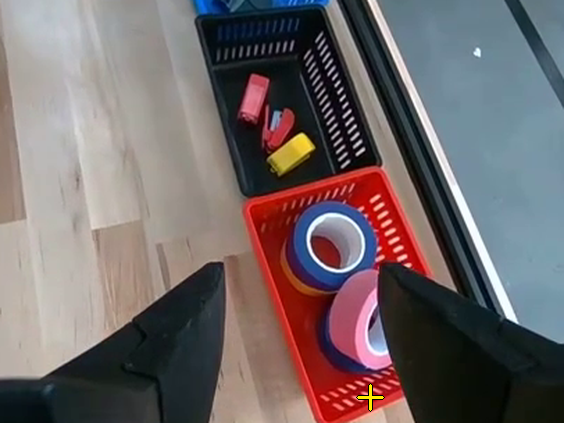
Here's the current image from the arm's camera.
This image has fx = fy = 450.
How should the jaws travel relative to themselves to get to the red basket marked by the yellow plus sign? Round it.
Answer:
6 cm right, 16 cm down, 13 cm forward
